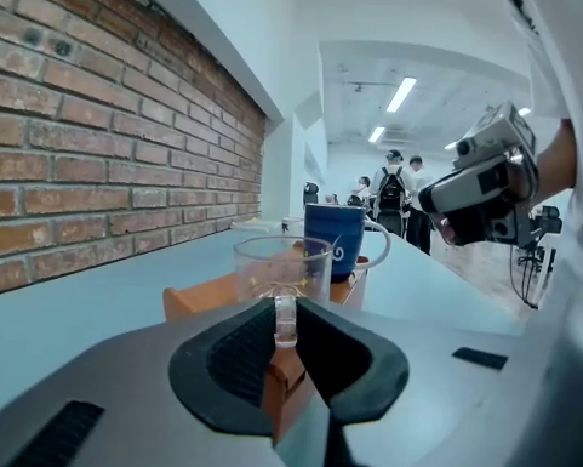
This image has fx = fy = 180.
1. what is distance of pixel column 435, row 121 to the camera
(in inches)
Roughly 130.7 in.
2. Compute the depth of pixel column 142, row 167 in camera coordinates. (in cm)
Its depth is about 35.5 cm.
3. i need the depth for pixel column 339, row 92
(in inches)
About 115.1 in.
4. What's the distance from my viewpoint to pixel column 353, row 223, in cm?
Depth: 19.3 cm.
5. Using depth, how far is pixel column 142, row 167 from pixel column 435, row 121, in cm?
It comes to 548.0 cm.
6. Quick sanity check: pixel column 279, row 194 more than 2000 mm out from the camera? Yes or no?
No.
